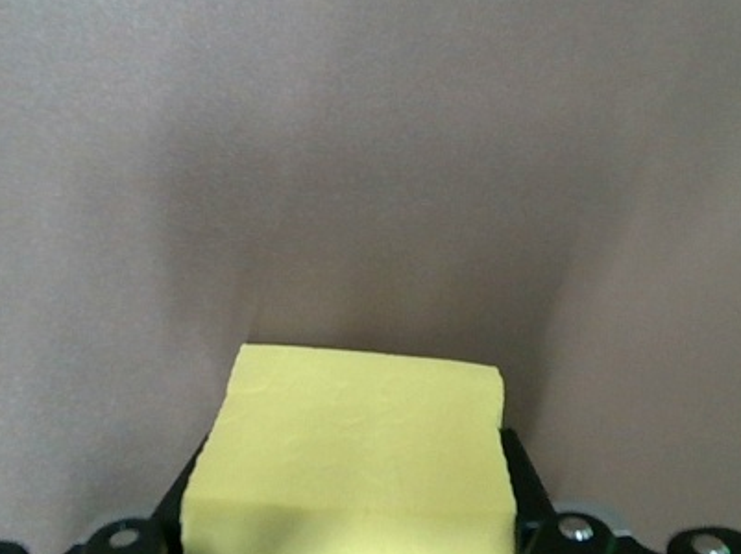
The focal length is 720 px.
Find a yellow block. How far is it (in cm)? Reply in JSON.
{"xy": [346, 508], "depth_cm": 11.1}
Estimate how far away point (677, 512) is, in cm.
20.7
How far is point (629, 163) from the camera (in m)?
0.187
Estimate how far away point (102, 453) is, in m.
0.169
